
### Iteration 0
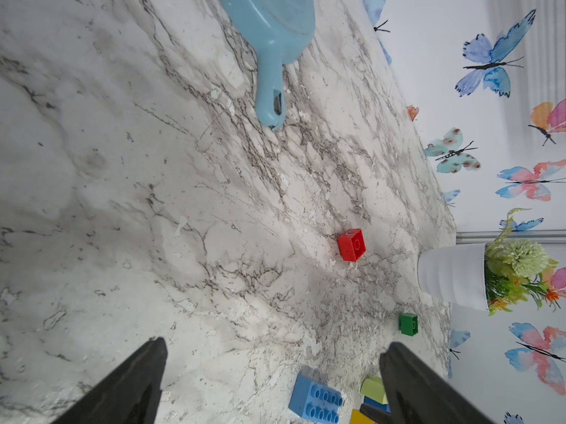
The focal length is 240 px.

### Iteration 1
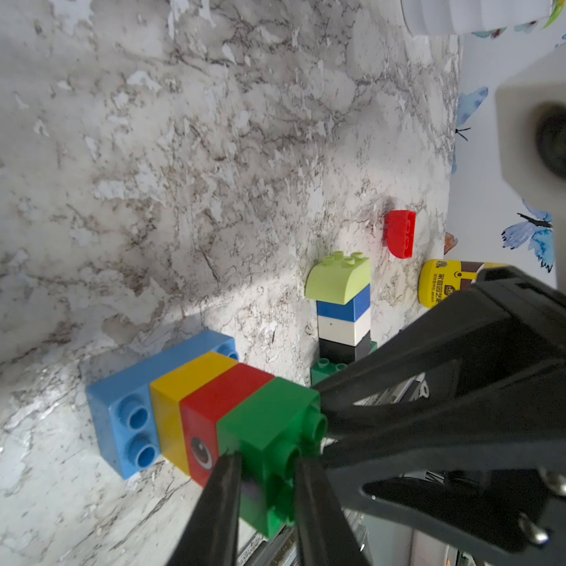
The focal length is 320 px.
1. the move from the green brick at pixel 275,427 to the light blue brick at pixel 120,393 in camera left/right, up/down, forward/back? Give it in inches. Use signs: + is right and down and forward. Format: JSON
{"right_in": -2.2, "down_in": -0.1, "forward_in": 0.9}
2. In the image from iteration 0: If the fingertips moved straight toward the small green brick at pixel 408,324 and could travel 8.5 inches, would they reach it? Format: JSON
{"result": false}
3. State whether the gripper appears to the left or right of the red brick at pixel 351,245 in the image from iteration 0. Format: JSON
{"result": "left"}
